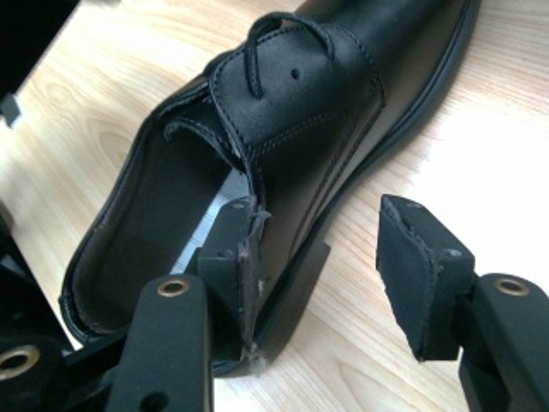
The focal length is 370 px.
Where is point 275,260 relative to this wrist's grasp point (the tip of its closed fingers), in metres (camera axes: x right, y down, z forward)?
(-0.013, 0.015, 0.037)

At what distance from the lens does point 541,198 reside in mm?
164

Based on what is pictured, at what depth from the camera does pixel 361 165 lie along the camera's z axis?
0.19m

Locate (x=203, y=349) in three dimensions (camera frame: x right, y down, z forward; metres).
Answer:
(-0.011, 0.022, 0.057)

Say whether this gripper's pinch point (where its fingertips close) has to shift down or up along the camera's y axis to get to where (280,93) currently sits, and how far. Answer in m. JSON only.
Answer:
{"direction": "up", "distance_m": 0.046}

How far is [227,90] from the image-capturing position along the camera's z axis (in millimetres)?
125

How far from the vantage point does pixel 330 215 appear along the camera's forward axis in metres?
0.20

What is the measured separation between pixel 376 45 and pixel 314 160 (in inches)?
2.29

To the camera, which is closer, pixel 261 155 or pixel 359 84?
pixel 261 155

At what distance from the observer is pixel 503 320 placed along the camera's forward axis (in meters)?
0.06

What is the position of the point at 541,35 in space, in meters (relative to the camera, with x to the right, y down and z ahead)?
(0.137, -0.088, 0.185)

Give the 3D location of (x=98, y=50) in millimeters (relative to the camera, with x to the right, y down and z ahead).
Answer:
(-173, -154, 374)

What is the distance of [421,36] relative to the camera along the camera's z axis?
0.17m

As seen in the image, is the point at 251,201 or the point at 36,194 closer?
the point at 251,201

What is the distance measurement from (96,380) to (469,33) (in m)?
0.23

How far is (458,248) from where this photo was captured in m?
0.07

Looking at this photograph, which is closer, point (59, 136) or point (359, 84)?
point (359, 84)

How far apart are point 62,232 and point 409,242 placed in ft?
1.03

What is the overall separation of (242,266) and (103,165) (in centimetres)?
28.3

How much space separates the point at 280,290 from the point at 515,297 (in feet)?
0.40

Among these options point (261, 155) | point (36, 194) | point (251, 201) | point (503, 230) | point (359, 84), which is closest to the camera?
point (251, 201)

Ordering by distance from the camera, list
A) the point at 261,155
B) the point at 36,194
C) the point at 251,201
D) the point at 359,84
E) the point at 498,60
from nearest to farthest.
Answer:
1. the point at 251,201
2. the point at 261,155
3. the point at 359,84
4. the point at 498,60
5. the point at 36,194

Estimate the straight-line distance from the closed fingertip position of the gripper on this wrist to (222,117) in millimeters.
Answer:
49

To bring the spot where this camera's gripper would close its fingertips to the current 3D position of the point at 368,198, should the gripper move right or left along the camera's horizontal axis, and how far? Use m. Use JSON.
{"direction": "right", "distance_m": 0.038}

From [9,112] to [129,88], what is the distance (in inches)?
7.37

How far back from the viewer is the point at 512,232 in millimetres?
166

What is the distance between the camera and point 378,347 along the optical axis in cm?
17.9
